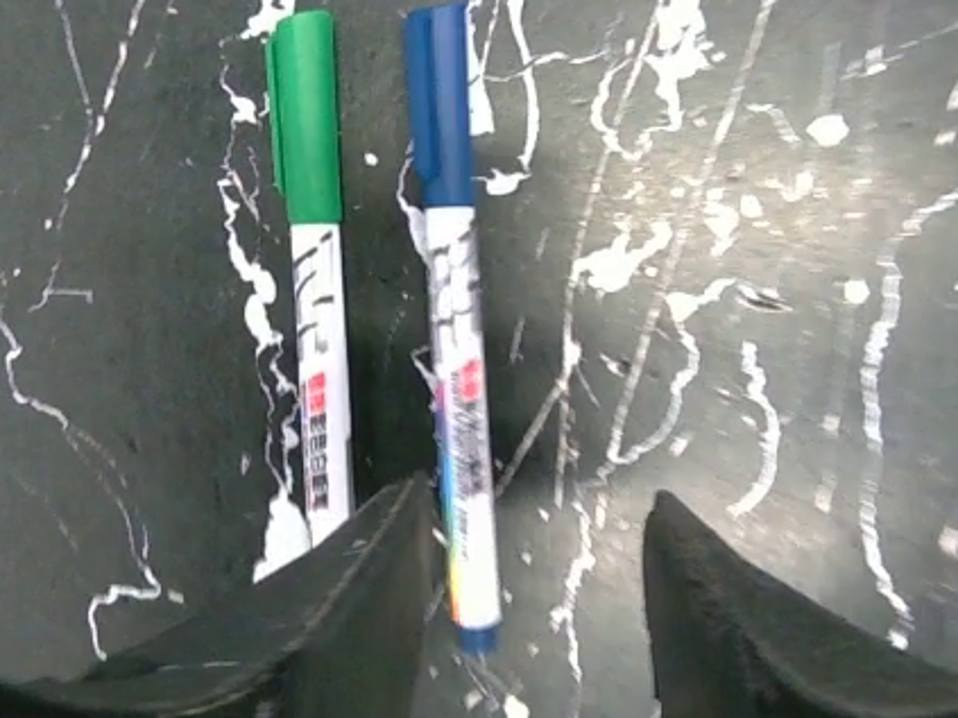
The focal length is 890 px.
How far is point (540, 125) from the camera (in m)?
0.190
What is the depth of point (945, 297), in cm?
20.1
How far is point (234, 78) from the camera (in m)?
0.186
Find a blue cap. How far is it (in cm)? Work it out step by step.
Position in the image: (435, 32)
Opposite edges: (434, 6), (444, 205)
Apparent size = √((444 - 434)² + (205 - 6)²) = 199 px
Real size ≈ 4.0 cm
Distance = focal length · real size / apparent size = 890 · 4.0 / 199 = 17.9 cm
